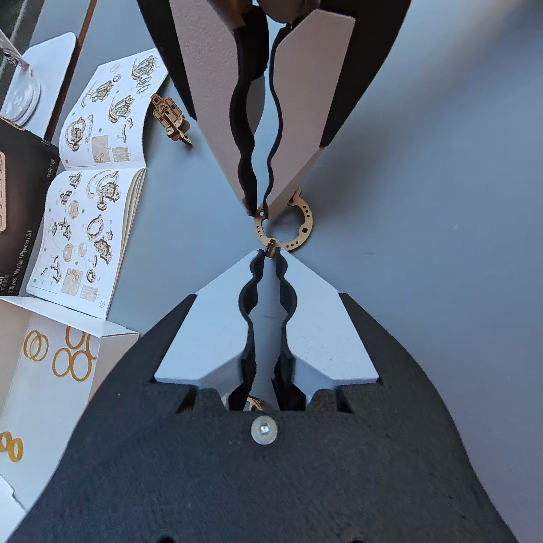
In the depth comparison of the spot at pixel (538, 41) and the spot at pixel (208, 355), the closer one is the spot at pixel (208, 355).
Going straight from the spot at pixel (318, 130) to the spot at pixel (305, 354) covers 0.091 meters.
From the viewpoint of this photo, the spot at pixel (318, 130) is 0.098 meters away.
